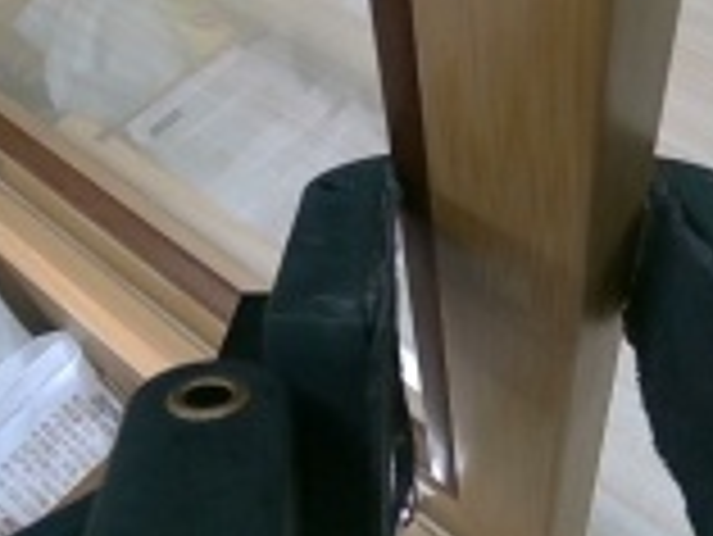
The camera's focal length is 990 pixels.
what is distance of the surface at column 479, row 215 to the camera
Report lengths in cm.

approximately 9.2 centimetres

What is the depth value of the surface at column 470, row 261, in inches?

approximately 3.9 inches

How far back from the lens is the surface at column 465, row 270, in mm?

approximately 102 millimetres

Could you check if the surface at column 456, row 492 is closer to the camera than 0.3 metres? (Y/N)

Y

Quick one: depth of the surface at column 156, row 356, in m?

approximately 0.210 metres

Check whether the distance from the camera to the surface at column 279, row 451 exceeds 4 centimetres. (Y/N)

Y

